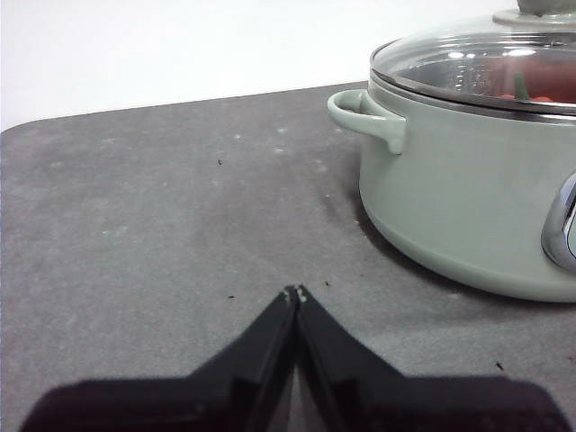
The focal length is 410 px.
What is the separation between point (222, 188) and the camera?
0.455m

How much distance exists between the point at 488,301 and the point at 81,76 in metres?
0.696

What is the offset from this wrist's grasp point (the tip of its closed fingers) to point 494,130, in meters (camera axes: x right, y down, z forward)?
(0.108, -0.073, 0.089)

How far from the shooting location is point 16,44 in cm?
64.1

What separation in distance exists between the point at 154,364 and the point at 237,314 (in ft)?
0.204

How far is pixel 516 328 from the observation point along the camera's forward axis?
0.870ft

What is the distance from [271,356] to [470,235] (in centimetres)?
20.5

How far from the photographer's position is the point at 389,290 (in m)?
0.303

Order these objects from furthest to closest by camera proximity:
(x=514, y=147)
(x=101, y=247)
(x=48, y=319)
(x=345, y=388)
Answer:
(x=101, y=247), (x=48, y=319), (x=514, y=147), (x=345, y=388)

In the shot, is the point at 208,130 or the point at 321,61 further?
the point at 321,61

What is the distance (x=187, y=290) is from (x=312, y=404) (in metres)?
0.240

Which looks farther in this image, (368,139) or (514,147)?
(368,139)

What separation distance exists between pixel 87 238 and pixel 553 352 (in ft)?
1.252

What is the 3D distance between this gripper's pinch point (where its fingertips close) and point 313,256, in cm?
21.1

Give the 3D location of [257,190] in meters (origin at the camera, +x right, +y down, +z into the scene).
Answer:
(-0.041, -0.029, 0.448)

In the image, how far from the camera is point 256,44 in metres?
0.721

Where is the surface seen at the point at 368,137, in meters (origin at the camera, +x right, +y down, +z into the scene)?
(0.057, -0.061, 0.314)

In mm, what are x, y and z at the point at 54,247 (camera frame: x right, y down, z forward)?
(-220, 29, 376)

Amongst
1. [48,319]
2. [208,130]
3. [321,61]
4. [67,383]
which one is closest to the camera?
[67,383]

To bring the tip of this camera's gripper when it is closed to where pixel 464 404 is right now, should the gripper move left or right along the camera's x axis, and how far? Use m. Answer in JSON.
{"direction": "right", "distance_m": 0.022}

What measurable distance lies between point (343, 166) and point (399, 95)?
8.72 inches

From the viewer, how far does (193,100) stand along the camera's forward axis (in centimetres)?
74.9

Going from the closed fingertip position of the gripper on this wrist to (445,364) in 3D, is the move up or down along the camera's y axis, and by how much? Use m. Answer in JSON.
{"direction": "down", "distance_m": 0.062}

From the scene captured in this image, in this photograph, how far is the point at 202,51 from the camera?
707 mm

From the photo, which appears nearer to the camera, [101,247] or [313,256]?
[313,256]

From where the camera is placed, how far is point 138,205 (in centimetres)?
43.4

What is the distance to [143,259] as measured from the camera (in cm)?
35.3
